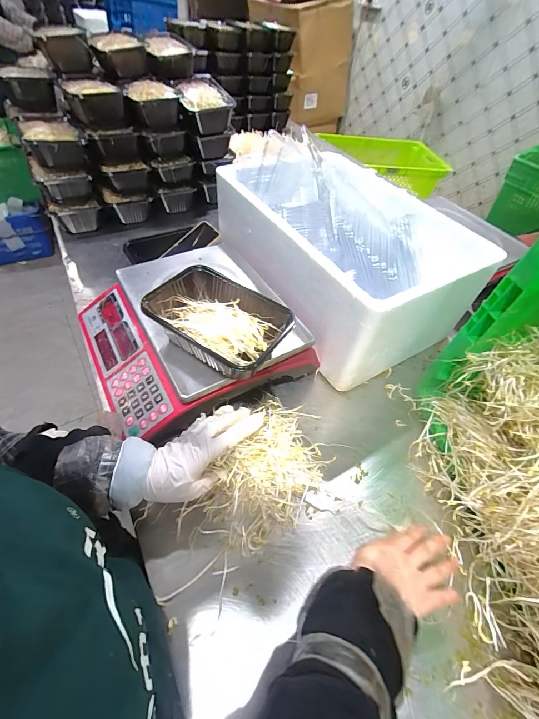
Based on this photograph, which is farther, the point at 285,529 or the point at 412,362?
the point at 412,362

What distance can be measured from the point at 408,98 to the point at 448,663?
2695mm

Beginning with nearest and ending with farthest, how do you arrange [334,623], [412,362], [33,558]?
[33,558] < [334,623] < [412,362]

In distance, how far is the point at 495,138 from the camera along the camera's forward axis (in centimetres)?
168.2

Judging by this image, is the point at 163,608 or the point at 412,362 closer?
the point at 163,608

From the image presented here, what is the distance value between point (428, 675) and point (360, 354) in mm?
376

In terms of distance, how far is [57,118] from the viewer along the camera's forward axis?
31.52 inches

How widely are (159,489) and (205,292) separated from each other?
0.28 meters

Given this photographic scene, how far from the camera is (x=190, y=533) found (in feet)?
1.31

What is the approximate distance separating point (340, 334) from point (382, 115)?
254.1 centimetres

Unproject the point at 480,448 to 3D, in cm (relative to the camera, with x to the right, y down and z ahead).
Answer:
(30.1, 12.6, 44.1)

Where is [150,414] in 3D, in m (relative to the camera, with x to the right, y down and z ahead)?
(-0.164, 0.076, 0.442)

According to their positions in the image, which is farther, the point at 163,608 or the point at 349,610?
the point at 163,608

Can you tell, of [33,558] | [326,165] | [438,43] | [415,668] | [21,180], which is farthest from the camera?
[21,180]

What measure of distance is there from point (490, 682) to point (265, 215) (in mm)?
675

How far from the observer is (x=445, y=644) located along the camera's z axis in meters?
0.35

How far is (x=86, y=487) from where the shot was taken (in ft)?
1.09

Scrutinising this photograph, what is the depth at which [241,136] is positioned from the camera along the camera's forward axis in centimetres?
120.8

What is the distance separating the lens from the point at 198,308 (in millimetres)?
461

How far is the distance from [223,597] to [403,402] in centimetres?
39.7

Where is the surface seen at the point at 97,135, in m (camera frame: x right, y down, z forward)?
(-0.388, -0.507, 0.725)

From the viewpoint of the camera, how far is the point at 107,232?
0.85 m

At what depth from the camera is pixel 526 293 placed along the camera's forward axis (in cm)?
36.1
